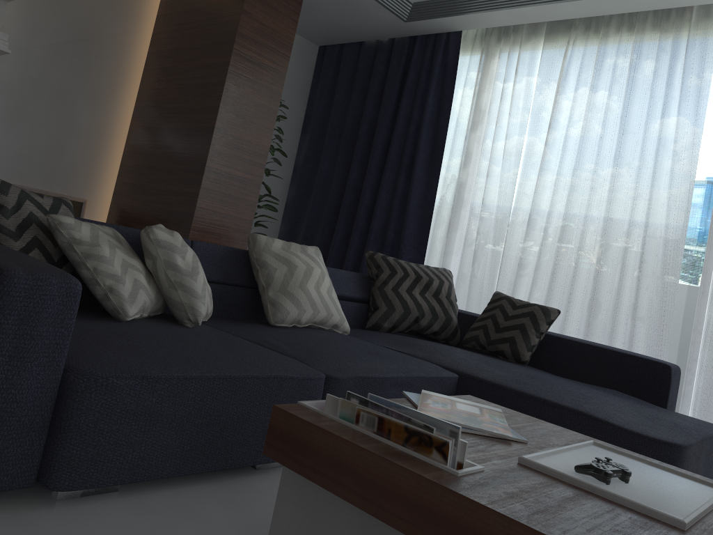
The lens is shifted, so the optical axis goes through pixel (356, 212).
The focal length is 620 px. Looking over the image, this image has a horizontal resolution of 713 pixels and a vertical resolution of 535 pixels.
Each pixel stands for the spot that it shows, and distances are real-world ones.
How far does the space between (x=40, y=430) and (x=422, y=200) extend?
11.8 feet

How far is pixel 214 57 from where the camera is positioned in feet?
12.8

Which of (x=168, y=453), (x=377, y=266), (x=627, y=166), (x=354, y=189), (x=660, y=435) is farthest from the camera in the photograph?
(x=354, y=189)

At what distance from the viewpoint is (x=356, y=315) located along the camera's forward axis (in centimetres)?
339

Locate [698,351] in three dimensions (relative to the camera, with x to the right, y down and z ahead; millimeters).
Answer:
(1907, 773, 3428)

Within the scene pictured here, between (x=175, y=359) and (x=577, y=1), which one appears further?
(x=577, y=1)

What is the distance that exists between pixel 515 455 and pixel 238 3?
11.0 ft

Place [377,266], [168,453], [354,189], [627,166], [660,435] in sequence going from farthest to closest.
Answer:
[354,189], [627,166], [377,266], [660,435], [168,453]

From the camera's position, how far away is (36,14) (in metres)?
4.02

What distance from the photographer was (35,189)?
13.5ft

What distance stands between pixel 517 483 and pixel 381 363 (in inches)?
49.4

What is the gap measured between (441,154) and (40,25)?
9.52 feet

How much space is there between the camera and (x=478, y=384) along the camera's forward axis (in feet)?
8.34

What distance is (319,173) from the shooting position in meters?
5.39

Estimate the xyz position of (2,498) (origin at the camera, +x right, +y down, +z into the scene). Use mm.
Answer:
(-769, 621, 1336)

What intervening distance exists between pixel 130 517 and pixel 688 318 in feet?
10.6

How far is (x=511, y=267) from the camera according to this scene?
4.20 meters

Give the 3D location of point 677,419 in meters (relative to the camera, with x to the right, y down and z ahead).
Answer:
(1.32, 0.85, 2.52)

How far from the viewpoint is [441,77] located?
4.82 meters

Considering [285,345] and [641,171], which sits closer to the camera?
[285,345]

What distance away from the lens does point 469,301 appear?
4286 mm

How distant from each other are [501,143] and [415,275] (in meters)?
1.42

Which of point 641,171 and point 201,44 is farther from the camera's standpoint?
point 201,44
